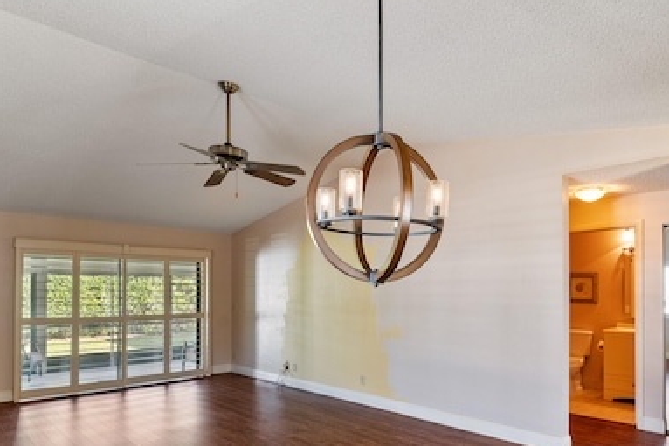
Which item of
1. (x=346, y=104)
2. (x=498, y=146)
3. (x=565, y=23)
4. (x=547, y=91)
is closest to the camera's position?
(x=565, y=23)

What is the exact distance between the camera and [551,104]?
134 inches

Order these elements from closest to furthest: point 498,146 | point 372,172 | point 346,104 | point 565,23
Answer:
point 565,23, point 346,104, point 498,146, point 372,172

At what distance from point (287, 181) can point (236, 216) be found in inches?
133

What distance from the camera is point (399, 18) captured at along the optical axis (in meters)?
2.56

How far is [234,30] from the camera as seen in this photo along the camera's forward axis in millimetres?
2936

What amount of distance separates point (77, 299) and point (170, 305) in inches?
49.7

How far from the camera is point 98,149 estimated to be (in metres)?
5.20

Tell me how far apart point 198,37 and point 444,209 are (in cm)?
182

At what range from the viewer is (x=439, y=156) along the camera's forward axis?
5210mm

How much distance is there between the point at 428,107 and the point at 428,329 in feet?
7.98

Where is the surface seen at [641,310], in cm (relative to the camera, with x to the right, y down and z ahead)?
(312, 88, 462)

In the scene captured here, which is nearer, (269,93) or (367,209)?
(269,93)

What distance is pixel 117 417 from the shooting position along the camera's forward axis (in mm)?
5550

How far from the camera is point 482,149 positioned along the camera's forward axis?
4.81 m

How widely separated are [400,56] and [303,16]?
63 centimetres

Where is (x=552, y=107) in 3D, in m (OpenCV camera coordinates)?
(1.57, -0.81, 3.46)

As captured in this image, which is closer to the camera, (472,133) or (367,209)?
(472,133)

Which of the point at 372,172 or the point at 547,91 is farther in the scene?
the point at 372,172

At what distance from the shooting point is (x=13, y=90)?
4.02 meters

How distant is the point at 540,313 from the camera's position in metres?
4.16

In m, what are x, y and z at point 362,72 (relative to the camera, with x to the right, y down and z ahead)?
(0.20, -0.96, 3.30)

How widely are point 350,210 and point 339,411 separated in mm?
3990
